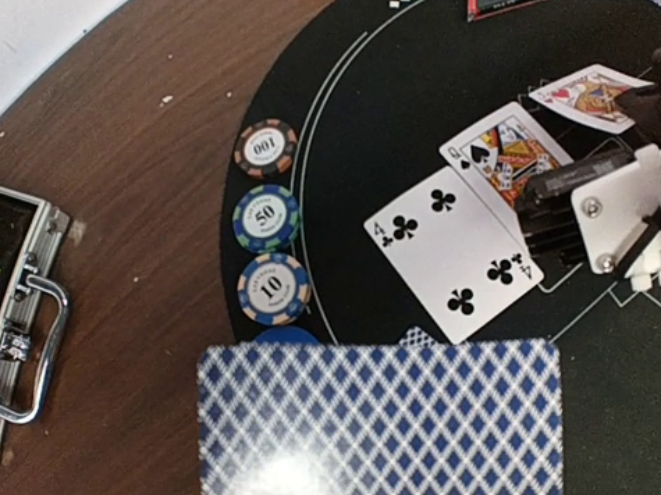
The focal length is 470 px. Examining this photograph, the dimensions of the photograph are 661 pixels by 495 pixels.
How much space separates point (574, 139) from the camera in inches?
9.87

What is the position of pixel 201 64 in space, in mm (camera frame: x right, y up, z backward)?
(-103, 144, -343)

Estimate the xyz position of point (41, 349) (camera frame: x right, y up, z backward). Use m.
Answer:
(-0.215, -0.070, -0.296)

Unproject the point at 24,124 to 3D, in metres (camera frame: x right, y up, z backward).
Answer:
(-0.301, 0.124, -0.386)

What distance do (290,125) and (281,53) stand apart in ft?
0.225

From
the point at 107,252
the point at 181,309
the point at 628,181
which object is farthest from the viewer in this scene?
the point at 107,252

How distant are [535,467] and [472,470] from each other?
0.011 m

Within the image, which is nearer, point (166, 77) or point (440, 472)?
point (440, 472)

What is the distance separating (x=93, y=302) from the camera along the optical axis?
0.966 ft

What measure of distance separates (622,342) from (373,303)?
5.37 inches

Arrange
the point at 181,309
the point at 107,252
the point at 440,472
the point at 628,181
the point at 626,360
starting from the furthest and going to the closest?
the point at 107,252, the point at 181,309, the point at 626,360, the point at 628,181, the point at 440,472

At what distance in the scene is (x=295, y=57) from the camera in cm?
31.8

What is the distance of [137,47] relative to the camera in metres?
0.374

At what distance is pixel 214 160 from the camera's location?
306 mm

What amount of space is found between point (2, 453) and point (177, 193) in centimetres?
24.4

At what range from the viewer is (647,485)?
17.9 centimetres

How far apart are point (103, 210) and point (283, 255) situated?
0.157m

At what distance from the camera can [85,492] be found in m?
0.252

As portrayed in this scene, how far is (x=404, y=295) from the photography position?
244mm

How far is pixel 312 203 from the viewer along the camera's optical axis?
0.275 meters

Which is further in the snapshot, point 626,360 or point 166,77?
point 166,77

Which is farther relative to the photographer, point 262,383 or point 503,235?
point 503,235

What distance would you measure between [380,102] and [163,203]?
0.158 metres
